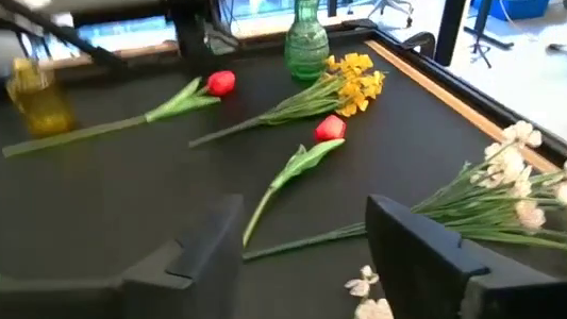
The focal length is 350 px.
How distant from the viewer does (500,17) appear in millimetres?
3287

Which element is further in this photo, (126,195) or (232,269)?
(126,195)

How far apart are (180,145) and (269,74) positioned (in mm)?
233

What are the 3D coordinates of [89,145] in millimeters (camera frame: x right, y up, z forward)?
(-260, 19, 459)

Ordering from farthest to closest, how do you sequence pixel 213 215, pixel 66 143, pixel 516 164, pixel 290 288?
pixel 66 143
pixel 516 164
pixel 290 288
pixel 213 215

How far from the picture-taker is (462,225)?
1.019ft

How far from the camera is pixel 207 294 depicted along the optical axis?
6.7cm

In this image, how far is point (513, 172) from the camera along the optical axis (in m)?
0.328

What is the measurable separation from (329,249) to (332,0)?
2.749m

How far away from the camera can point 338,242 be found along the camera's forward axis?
1.046 feet

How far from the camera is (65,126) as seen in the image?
0.490 m

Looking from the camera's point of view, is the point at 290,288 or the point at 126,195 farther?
the point at 126,195

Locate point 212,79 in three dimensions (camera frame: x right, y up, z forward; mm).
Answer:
(-114, 128, 546)

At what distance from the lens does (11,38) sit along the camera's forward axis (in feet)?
2.039

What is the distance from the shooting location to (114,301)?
3.4 centimetres

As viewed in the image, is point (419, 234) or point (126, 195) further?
point (126, 195)

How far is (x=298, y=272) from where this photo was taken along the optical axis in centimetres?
29.6

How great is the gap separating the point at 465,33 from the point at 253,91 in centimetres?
302.3

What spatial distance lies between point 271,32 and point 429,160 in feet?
1.545

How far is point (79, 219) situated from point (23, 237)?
0.051 m

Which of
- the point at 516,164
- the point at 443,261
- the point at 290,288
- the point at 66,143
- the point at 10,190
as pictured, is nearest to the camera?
the point at 443,261

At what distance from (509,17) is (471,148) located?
147.50 inches

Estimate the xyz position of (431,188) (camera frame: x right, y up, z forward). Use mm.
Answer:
(157, -31, 370)
